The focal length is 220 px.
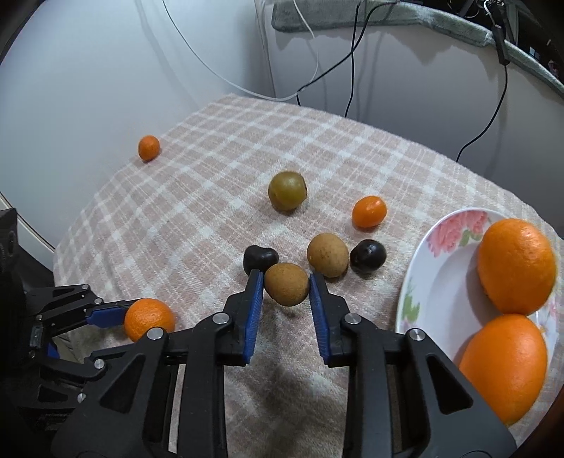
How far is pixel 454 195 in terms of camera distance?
0.565 feet

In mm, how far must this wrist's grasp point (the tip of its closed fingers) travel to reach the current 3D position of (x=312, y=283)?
25

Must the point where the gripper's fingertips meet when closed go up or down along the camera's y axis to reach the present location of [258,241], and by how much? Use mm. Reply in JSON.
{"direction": "up", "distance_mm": 22}

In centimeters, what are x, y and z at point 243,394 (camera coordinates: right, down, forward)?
(-2.5, 10.8, 10.3)

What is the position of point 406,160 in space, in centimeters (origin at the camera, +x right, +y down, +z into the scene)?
(13.7, -7.0, 20.8)

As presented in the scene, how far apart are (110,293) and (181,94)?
0.356m

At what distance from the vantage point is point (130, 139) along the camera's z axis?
0.948 feet

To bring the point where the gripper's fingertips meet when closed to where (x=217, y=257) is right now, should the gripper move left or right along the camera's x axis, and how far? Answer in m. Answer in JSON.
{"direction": "left", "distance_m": 0.054}

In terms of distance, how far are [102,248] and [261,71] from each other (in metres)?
0.497

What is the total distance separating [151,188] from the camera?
234 mm

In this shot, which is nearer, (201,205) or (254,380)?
(254,380)

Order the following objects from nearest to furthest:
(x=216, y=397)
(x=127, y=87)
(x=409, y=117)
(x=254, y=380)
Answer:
(x=216, y=397)
(x=254, y=380)
(x=127, y=87)
(x=409, y=117)

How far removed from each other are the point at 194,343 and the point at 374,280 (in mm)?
124

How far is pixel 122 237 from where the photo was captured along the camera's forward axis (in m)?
0.191

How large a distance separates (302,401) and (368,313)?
7.2 centimetres

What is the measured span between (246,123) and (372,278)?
0.266 meters

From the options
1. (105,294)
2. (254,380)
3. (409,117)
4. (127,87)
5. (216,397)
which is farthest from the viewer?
(409,117)

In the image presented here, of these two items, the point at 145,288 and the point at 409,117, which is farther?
the point at 409,117

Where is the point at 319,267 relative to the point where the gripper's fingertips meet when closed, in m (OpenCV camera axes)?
(0.022, -0.008, 0.009)

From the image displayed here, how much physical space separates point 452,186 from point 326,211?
5.80 inches

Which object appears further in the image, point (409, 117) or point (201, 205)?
point (409, 117)

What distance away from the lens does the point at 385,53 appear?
0.264m

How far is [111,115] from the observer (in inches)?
9.36

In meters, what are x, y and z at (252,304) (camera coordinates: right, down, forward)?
(-0.014, 0.035, 0.089)

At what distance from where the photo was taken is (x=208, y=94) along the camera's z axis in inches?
14.60

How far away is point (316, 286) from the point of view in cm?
10.5

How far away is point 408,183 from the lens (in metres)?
0.189
